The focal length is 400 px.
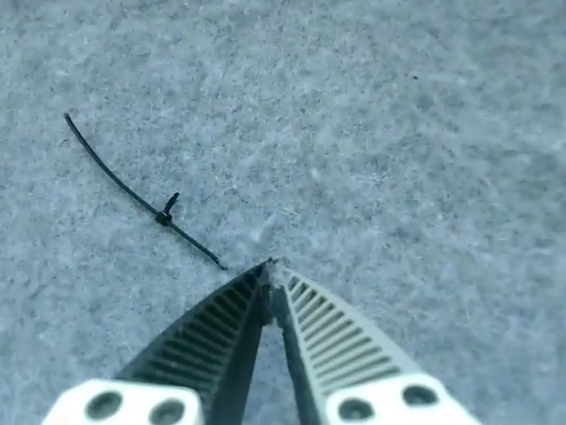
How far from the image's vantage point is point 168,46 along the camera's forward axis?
16.3 cm

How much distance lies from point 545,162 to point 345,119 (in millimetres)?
63

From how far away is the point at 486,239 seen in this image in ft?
0.404

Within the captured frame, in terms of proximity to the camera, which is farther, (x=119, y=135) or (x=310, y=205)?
(x=119, y=135)

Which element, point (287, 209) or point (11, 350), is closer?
point (287, 209)

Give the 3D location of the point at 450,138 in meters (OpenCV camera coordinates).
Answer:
(0.055, -0.024, 0.130)

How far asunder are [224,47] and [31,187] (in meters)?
0.102

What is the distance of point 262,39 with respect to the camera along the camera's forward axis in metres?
0.152

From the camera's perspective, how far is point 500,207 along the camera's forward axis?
0.123 meters

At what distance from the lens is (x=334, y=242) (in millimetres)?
135

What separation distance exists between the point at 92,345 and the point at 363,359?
113mm

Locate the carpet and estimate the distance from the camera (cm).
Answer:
(398, 133), 13.4 cm

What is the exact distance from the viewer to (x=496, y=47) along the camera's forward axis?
0.130 m

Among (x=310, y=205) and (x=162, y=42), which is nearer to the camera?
(x=310, y=205)

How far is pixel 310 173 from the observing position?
0.460ft

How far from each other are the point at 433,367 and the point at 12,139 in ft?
0.632

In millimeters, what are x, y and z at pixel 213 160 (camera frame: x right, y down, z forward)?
(-26, -19, 151)

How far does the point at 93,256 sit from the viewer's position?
0.521 ft
